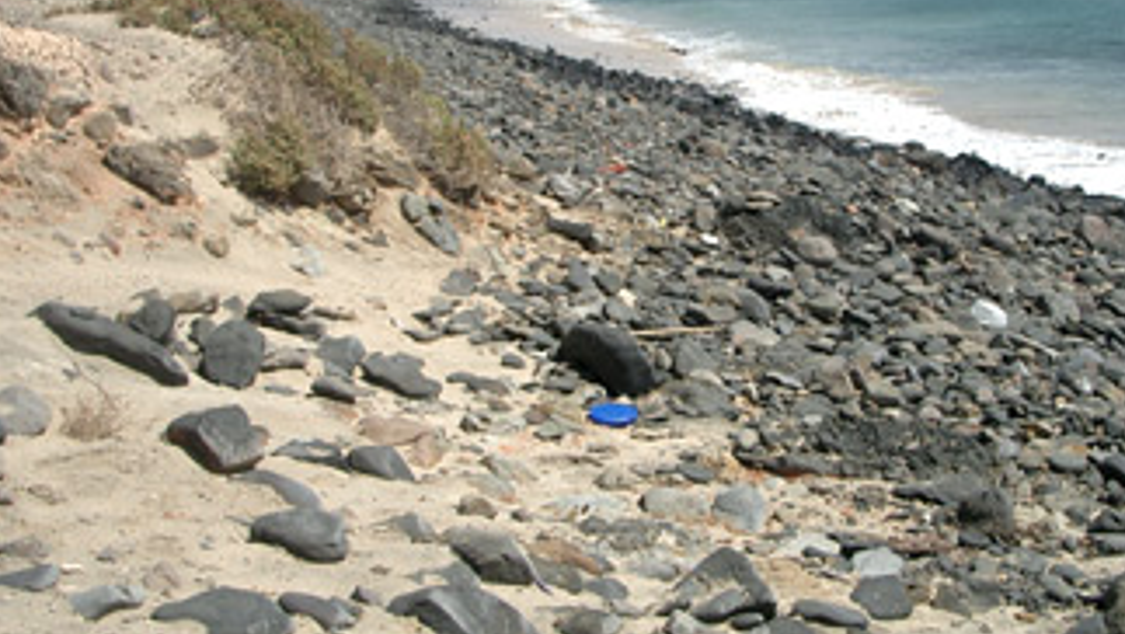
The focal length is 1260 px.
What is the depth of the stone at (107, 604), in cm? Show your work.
Opposite edges: (73, 610), (141, 590)
Real span ≈ 22.1 cm
Span in pixels = √((141 - 73)² + (610 - 590)²) = 71 px
Distance = focal length × real span / span in pixels = 1260 × 22.1 / 71 = 392.2 cm
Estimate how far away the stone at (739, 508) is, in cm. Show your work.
Opposite edges: (710, 508), (768, 508)
Real span ≈ 27.6 cm
Span in pixels = 768 - 710 = 58 px
Distance = focal length × real span / span in pixels = 1260 × 27.6 / 58 = 599.6 cm
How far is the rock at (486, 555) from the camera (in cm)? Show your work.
Opposite edges: (461, 526), (524, 586)
Real span ≈ 34.0 cm
Span in pixels = √((524 - 461)² + (586 - 526)²) = 87 px
Distance = focal length × real span / span in pixels = 1260 × 34.0 / 87 = 492.4 cm
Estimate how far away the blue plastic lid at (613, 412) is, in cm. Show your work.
Opposite edges: (586, 414), (639, 414)
Real span ≈ 29.5 cm
Span in pixels = 639 - 586 = 53 px
Distance = focal length × real span / span in pixels = 1260 × 29.5 / 53 = 701.3 cm
